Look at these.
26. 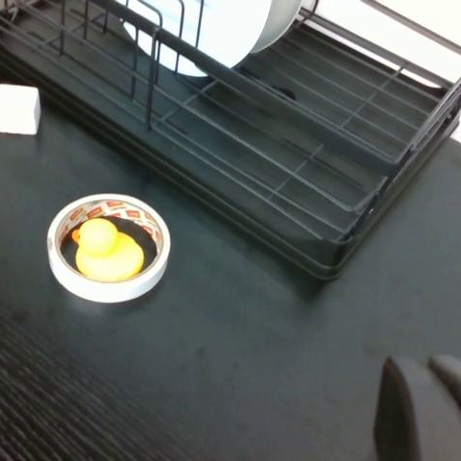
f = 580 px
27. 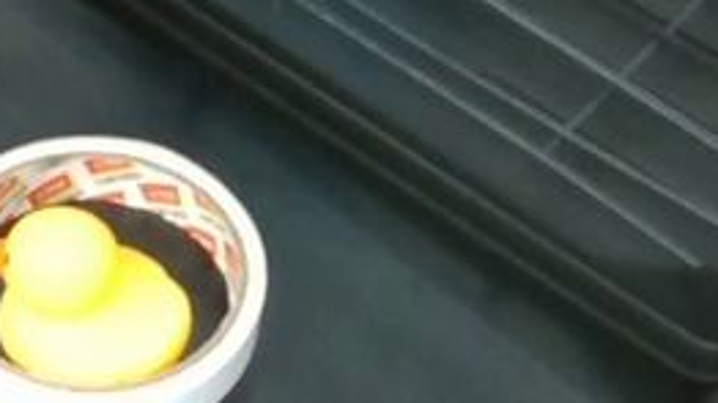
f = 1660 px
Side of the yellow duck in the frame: left.
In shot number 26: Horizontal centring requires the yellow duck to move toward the right.
